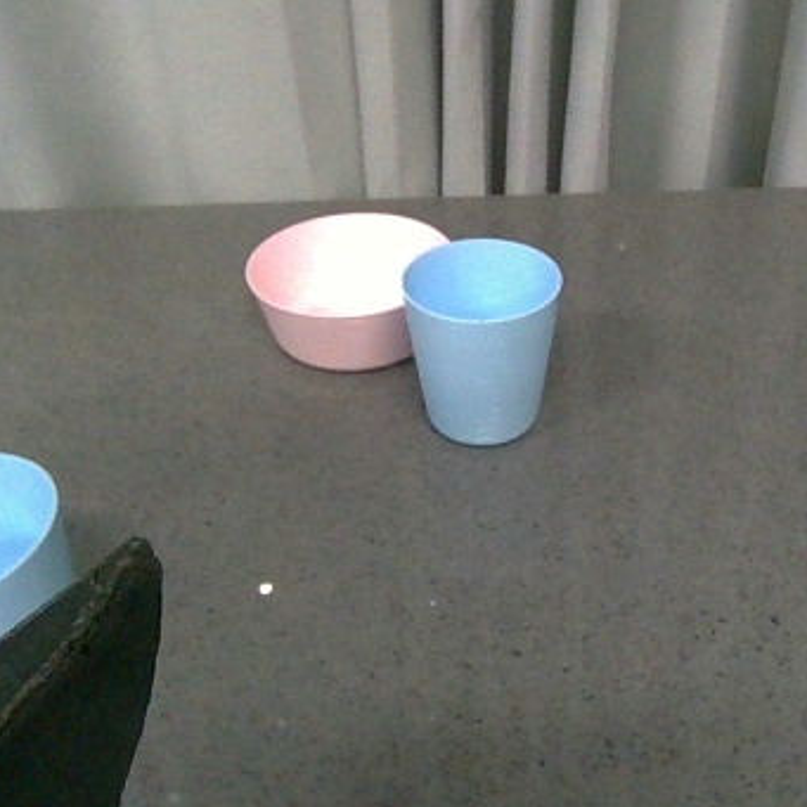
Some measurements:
gripper pushed 46 cm where it points... still short of the corner cup at (481,341)? (Y/N)
N

How far do I shift left or right to line up with the corner cup at (481,341) in centimeters?
0.3 cm to the left

